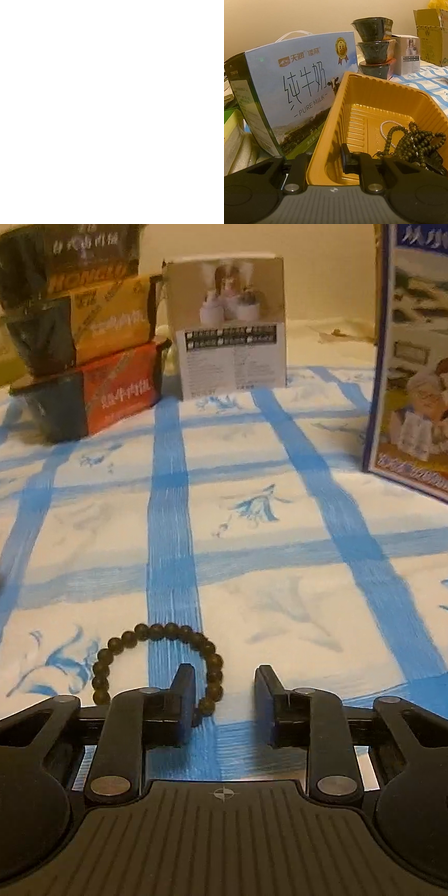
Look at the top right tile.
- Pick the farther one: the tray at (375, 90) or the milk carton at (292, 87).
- From the camera's viewpoint, the farther of the tray at (375, 90) and the milk carton at (292, 87) is the tray.
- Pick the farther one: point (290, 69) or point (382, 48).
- From the camera's viewpoint, the farther of point (290, 69) and point (382, 48) is point (382, 48).
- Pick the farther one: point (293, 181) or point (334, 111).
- From the camera's viewpoint, the farther of point (293, 181) and point (334, 111) is point (334, 111).
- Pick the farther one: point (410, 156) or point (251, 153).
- From the camera's viewpoint, the farther of point (410, 156) and point (251, 153) is point (251, 153).
